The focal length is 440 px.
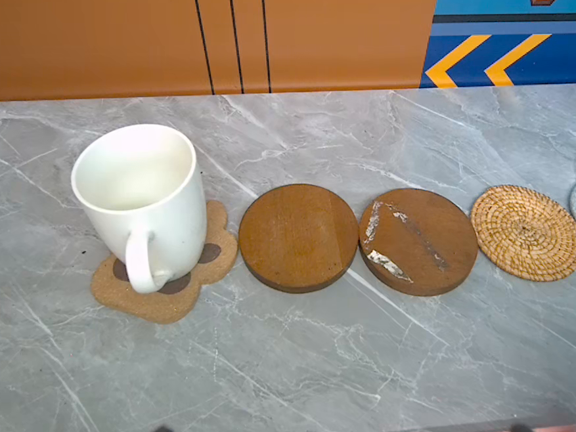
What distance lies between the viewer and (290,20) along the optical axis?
0.516 m

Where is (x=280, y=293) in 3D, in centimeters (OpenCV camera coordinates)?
(-0.5, 6.1, 38.0)

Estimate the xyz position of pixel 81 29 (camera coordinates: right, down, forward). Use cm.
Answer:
(-22.8, -19.7, 52.2)

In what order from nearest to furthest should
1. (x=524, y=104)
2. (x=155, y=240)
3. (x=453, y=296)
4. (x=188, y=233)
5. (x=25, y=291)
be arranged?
(x=155, y=240), (x=188, y=233), (x=453, y=296), (x=25, y=291), (x=524, y=104)

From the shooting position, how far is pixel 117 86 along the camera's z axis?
575mm

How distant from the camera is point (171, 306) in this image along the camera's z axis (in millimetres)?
373

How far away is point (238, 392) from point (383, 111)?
1.116 feet

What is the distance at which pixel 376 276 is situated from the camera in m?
0.385

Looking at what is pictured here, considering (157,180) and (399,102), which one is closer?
(157,180)

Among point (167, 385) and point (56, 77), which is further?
point (56, 77)

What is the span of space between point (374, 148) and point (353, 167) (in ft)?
0.121

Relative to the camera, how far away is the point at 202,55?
548 millimetres

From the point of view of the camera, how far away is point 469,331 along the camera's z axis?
0.348 meters

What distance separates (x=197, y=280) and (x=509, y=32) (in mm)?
470

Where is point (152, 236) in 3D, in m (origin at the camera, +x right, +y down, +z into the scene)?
(-0.090, 0.012, 0.314)

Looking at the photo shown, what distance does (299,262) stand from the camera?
1.259 ft

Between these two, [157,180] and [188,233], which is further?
[157,180]

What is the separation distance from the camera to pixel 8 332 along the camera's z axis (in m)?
0.375

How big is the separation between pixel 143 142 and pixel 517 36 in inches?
18.57

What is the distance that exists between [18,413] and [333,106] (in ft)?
1.315

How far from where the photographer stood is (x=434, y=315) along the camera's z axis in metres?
0.359

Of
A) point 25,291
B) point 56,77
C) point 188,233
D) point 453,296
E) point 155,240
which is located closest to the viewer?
point 155,240

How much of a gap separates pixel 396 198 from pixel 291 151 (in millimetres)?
130
